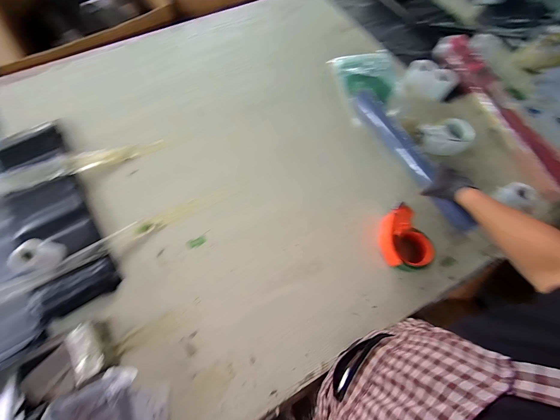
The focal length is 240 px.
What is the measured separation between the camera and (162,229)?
1.959 ft

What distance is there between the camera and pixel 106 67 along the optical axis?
32.49 inches

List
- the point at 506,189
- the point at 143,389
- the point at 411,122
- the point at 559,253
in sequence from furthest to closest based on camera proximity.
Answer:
the point at 411,122, the point at 506,189, the point at 143,389, the point at 559,253

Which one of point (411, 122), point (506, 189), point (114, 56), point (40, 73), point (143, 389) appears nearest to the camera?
point (143, 389)

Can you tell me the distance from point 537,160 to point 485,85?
256 millimetres

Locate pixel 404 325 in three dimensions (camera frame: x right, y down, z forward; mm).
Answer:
(253, 235, 485)

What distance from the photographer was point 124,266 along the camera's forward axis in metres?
0.55

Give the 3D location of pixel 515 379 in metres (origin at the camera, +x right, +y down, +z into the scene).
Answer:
(0.197, 0.141, 0.200)

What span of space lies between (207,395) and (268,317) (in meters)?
0.18

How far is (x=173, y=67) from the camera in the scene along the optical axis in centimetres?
87.1

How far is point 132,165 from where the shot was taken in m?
0.65

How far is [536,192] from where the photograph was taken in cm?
55.6

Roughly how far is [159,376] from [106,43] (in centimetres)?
109.1

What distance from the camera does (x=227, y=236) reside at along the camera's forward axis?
0.59 m

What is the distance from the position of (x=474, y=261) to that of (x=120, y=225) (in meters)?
0.87

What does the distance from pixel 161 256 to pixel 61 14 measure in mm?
1553

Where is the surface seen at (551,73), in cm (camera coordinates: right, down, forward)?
(79.4, -39.8, 70.0)

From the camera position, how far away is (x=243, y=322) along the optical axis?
1.699 feet

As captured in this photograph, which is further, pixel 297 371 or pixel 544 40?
pixel 544 40

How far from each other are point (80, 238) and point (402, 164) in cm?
82.3

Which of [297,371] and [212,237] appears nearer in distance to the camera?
[297,371]

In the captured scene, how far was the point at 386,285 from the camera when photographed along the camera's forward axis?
555mm

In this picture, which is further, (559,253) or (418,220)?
(418,220)
